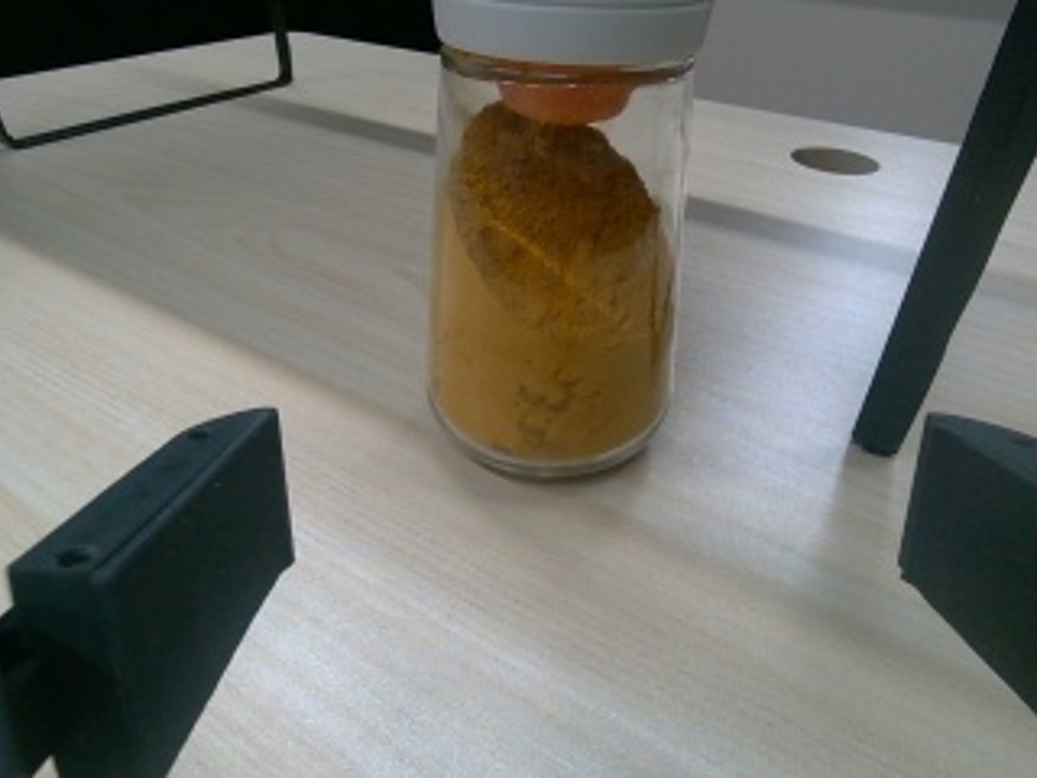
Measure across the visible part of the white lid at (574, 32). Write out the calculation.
Real span ≈ 5.2 cm
Endpoints: (439, 32), (704, 32)
Apparent span = 704 − 439 = 265 px
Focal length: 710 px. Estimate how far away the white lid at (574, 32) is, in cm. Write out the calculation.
Depth = focal length × real span ÷ apparent span = 710 × 5.2 ÷ 265 = 13.9 cm
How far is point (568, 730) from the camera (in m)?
0.13
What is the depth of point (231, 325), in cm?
23.3
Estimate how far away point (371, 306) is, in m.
0.24
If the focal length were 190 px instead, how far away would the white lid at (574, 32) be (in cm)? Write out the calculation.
Depth = focal length × real span ÷ apparent span = 190 × 5.2 ÷ 265 = 3.7 cm
